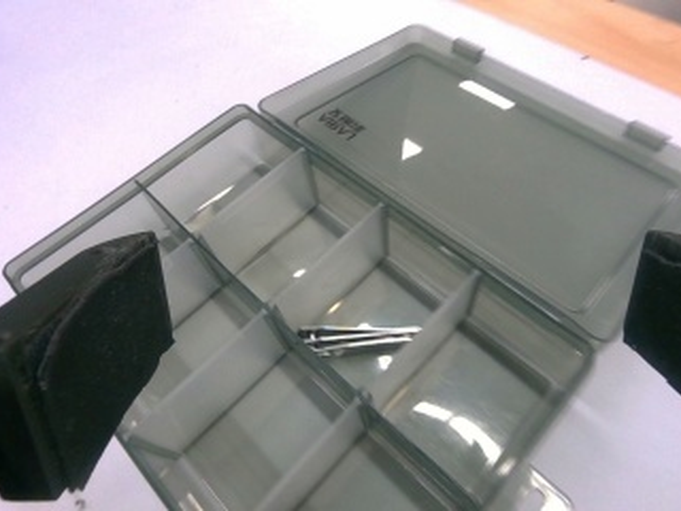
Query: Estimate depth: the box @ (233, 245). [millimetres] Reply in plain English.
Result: The box @ (233, 245) appears at a camera distance of 215 mm.
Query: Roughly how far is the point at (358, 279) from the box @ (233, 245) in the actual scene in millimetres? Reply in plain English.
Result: The estimated distance from the box @ (233, 245) to the point at (358, 279) is 60 mm.
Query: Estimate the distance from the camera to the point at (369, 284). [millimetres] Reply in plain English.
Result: The distance between the camera and the point at (369, 284) comes out to 219 mm.
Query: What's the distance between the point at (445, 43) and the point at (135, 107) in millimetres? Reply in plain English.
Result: The straight-line distance between the point at (445, 43) and the point at (135, 107) is 205 mm.
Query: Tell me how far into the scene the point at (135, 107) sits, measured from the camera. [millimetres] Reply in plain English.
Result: Relative to the camera, the point at (135, 107) sits at a depth of 305 mm.
